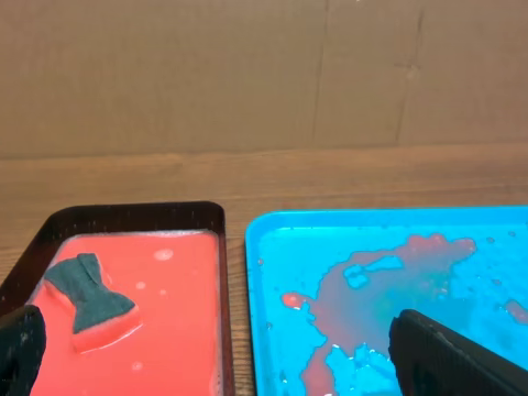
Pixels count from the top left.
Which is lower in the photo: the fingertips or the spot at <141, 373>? The spot at <141, 373> is lower in the photo.
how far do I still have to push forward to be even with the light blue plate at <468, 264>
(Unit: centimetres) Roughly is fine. Roughly 21cm.
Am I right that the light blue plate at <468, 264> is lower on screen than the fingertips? No.
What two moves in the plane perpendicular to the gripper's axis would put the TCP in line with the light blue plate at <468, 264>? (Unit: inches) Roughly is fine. You'd move 10in to the right and 5in down.
